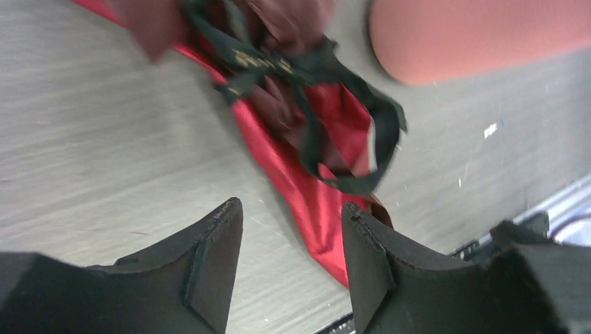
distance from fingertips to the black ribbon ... 11 cm
